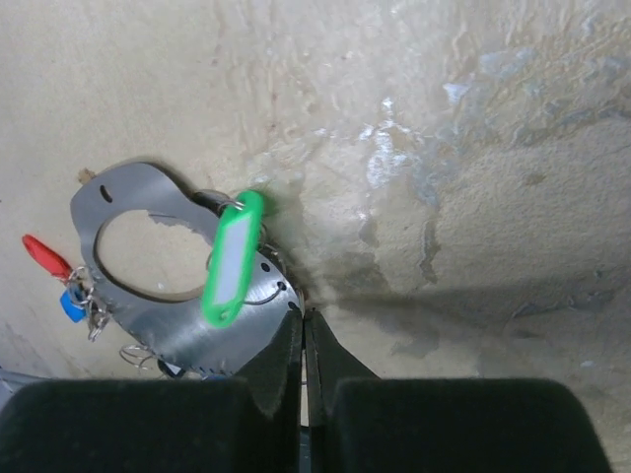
In this wrist-camera shot, is the green tag at column 240, row 224 to the right or the left of the red tag at column 51, row 261?
A: right
B: left

A

In this wrist camera shot, should the blue tag at column 74, row 310 be moved to the right or to the left to line up with the gripper?
A: left
B: right

B

Quick one: in the image, is the blue tag at column 74, row 310 down or up from the green tag at column 240, row 224?
A: down
B: up

A

What depth direction, closer to the camera or farther from it, takes the blue tag at column 74, row 310 to the green tag at column 240, row 224?
A: closer
B: farther

A

Thinking about the green tag at column 240, row 224, would the red tag at column 51, row 261 need to go farther away from the camera or closer to the camera to end up in the same spot?
A: farther
B: closer

B

